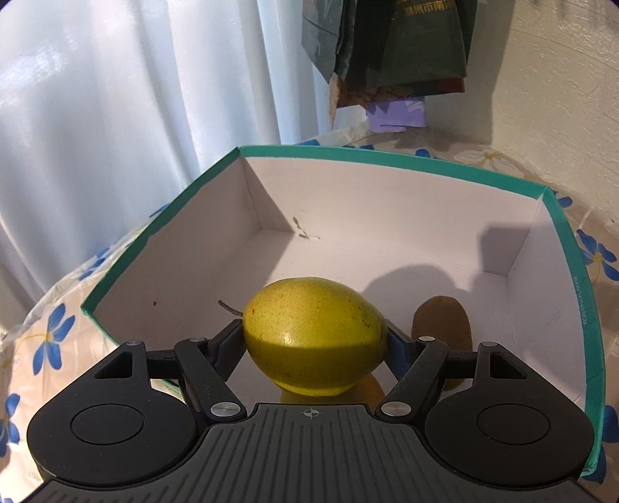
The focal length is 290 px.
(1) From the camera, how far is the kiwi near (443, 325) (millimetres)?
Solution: Around 188 mm.
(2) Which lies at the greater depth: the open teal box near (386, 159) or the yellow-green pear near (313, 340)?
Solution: The open teal box is the farther one.
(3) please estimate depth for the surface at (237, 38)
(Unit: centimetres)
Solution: Close to 33.7 cm.
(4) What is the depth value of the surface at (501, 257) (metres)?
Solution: Somewhere near 0.235 m.
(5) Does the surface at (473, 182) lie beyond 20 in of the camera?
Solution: no
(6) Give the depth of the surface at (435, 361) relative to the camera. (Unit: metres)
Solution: I'd say 0.080 m.
